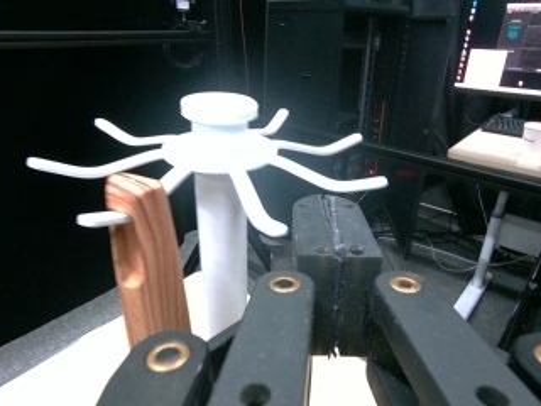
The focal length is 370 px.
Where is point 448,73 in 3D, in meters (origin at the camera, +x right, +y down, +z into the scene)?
(0.758, -0.549, 1.514)

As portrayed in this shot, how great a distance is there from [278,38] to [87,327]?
1282 mm

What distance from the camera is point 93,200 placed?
1.326 m

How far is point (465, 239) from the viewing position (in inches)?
76.83

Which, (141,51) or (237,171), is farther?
(141,51)

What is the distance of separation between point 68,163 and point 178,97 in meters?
0.471

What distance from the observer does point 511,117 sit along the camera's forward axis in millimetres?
1332

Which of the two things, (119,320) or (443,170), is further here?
(443,170)

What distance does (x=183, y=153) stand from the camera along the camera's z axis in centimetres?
12.4

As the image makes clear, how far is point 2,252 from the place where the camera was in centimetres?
115.6

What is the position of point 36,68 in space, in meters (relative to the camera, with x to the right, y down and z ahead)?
(-0.658, -0.379, 1.065)

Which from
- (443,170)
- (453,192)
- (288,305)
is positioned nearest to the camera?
(288,305)

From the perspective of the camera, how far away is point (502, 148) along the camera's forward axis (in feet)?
3.598

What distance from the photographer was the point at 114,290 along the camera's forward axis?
1.524 m

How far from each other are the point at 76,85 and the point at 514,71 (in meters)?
1.459

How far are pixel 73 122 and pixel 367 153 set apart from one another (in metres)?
0.928

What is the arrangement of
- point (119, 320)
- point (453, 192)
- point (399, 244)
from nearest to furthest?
point (119, 320)
point (399, 244)
point (453, 192)

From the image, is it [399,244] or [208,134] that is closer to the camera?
[208,134]

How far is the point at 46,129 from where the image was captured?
3.729ft

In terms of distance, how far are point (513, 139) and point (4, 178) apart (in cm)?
158.9

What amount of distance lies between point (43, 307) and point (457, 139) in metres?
1.830

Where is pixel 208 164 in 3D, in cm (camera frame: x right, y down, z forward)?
(-2.0, -1.2, 12.1)

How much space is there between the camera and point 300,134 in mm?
1283
